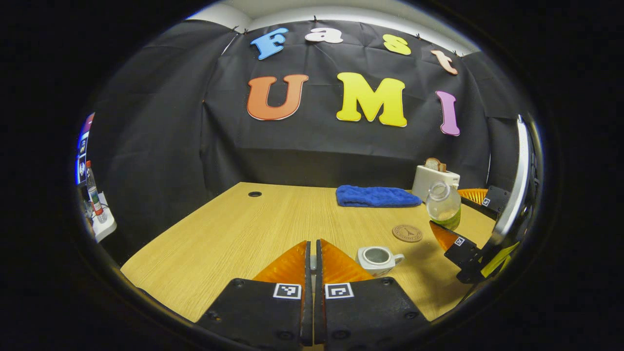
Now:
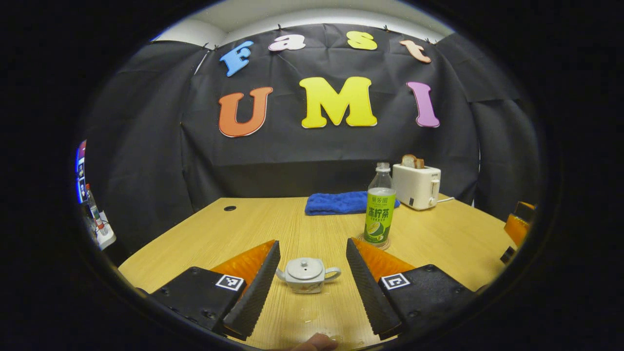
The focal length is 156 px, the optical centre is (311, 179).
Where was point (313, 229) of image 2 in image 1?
[352, 220]
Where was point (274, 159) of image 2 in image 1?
[305, 147]
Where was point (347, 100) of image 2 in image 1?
[382, 99]
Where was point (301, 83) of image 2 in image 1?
[339, 76]
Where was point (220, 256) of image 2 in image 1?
[262, 249]
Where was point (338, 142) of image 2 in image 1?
[369, 138]
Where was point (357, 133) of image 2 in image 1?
[388, 131]
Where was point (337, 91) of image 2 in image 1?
[373, 89]
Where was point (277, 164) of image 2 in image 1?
[307, 152]
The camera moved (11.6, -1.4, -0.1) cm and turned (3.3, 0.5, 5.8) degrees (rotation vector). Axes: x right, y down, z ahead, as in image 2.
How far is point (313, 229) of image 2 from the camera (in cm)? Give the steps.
In image 1: (352, 220)
Lens distortion: too large to triangulate
Depth by eye ≈ 40.4 cm
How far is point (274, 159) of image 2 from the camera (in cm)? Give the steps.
In image 1: (305, 147)
Lens distortion: small
Without the rotation = (305, 147) rotated by (-3.3, -0.5, -5.8) degrees = (301, 157)
Parallax in x = 301 - 274 = 27 px
Pixels from centre = 301 - 311 = -10 px
Depth = (focal length * move right - pixels from centre * move ahead) / parallax = (156 * 11.6 - (-10) * (-0.1)) / 27 = (1809.6 - 1) / 27 = 1808.6 / 27 = 67.0 cm
